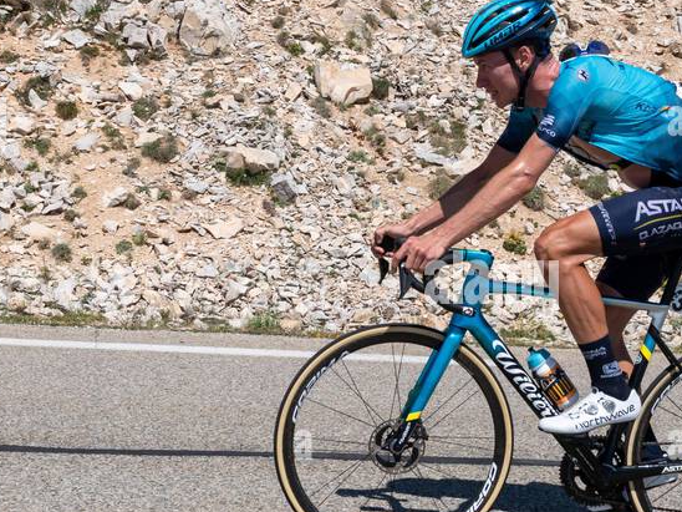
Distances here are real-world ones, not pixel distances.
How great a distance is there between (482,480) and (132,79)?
9.47 m

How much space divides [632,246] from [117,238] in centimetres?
740

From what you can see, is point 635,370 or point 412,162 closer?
point 635,370

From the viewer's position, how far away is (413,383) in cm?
475

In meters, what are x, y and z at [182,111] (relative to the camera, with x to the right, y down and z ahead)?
(-1.64, -1.51, 13.13)

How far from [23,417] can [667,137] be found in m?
3.80

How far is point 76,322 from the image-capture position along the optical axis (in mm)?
9921

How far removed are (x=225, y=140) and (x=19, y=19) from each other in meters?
3.43

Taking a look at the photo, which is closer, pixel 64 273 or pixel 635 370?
pixel 635 370

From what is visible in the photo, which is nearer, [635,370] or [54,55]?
[635,370]

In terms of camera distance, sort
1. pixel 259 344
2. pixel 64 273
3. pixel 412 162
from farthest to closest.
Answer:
pixel 412 162
pixel 64 273
pixel 259 344

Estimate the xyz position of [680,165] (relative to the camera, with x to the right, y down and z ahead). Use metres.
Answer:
(1.34, -0.36, 4.65)

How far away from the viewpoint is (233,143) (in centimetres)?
1261

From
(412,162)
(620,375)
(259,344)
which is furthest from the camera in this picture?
(412,162)

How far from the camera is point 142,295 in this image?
1050cm

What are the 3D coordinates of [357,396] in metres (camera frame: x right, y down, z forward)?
(0.07, 0.56, 4.75)

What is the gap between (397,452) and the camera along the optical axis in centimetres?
479

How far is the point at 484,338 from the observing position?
4.77 m

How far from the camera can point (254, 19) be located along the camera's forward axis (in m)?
15.1

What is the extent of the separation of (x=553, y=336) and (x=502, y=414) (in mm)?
4990

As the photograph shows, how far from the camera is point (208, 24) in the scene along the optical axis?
14.4 m

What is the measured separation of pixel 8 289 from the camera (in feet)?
34.4

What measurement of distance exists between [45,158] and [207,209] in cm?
180
